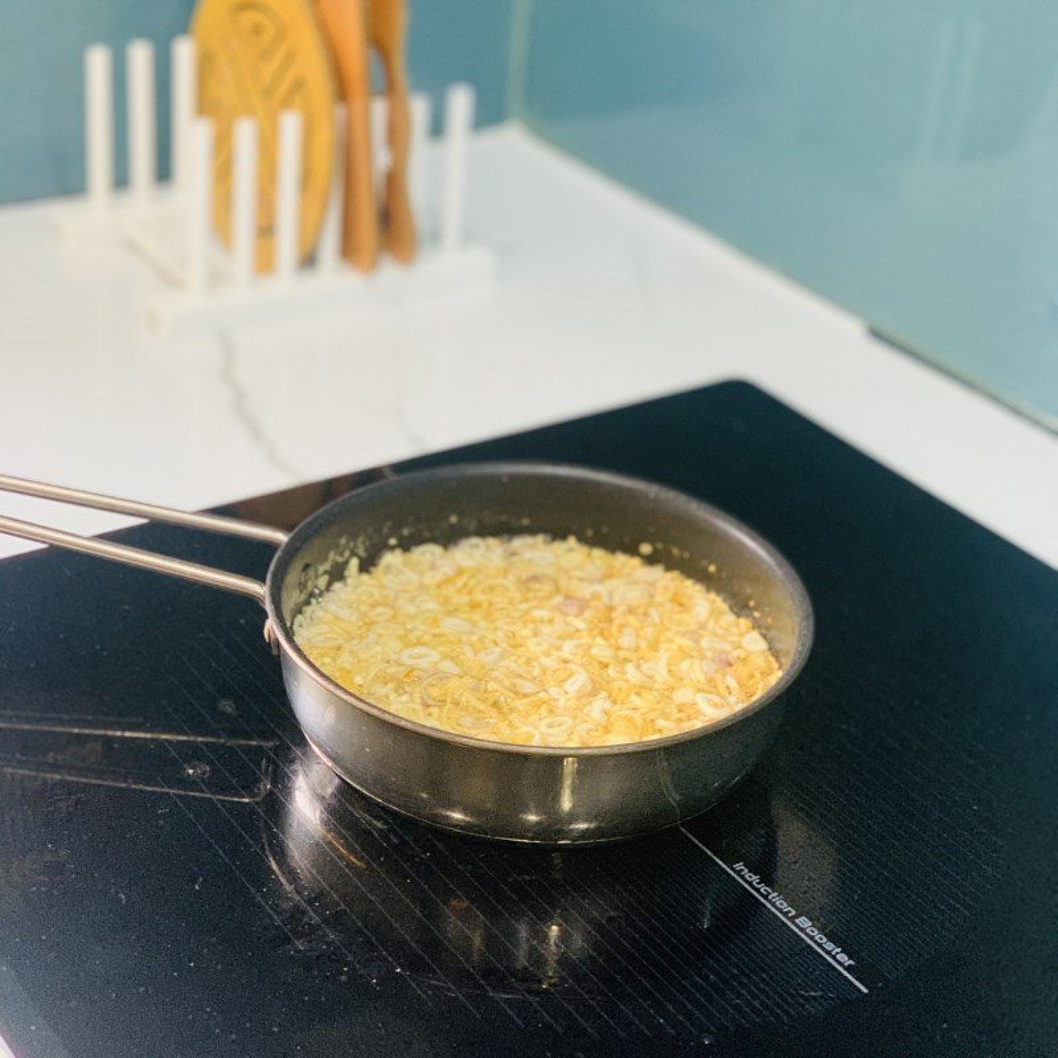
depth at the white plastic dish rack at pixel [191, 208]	1.29 m
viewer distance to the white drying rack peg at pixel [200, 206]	1.28 m
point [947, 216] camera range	1.30 m
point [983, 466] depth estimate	1.26 m
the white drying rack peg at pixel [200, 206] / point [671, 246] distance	0.33 m
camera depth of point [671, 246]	1.48 m
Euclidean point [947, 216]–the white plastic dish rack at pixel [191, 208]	0.40 m
